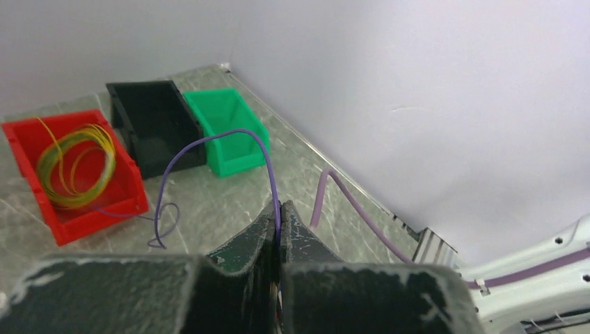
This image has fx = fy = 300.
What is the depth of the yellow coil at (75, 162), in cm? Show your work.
True span ~ 12.1 cm
Edge pixels: (74, 209), (76, 131)
Span in the image = sqrt((76 - 74)**2 + (209 - 131)**2) = 78 px
Distance from the camera = focal length * true span / span in the image = 300 * 12.1 / 78 = 46.5 cm
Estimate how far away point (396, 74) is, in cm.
63.4
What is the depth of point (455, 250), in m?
0.742
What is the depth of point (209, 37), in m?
0.739
